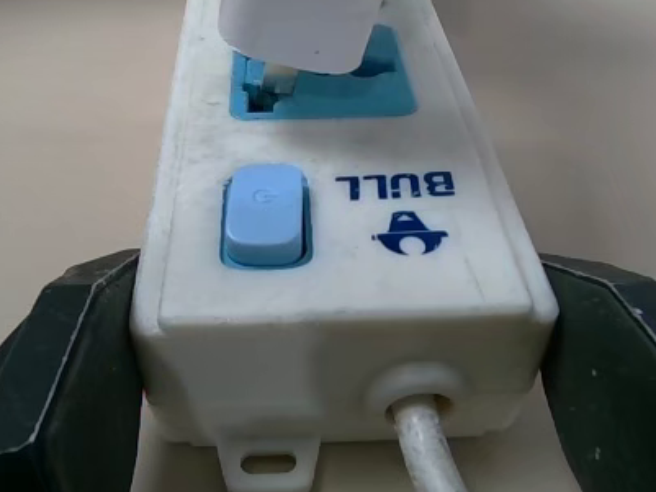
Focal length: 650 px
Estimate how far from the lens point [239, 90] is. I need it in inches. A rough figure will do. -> 4
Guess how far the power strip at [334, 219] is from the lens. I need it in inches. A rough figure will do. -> 4
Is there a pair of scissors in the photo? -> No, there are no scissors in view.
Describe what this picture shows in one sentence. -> A white power strip with a blue button and a plug in its blue socket sits between two dark gripper fingers above a plain beige surface.
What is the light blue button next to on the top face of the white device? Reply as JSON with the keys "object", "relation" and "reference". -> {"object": "light blue button", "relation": "next to", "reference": "dark blue printed brand name and logo"}
